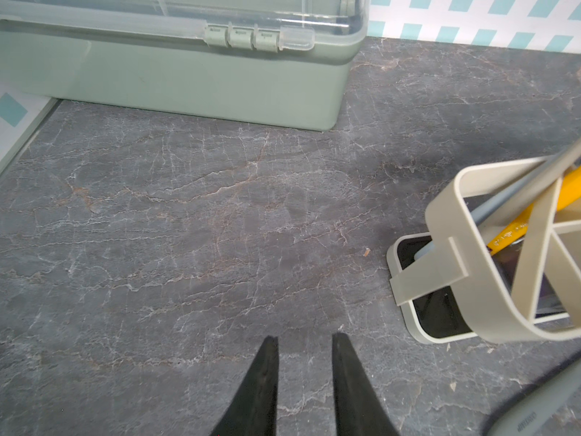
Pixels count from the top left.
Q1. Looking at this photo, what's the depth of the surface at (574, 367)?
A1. It's roughly 7.1 in from the lens.

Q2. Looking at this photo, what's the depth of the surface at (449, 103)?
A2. It's roughly 11.9 in from the lens.

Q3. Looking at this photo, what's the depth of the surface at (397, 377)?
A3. It's roughly 7.2 in from the lens.

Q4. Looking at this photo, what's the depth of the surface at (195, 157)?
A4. It's roughly 10.9 in from the lens.

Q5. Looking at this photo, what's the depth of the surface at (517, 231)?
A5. It's roughly 5.5 in from the lens.

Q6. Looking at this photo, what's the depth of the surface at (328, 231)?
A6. It's roughly 9.2 in from the lens.

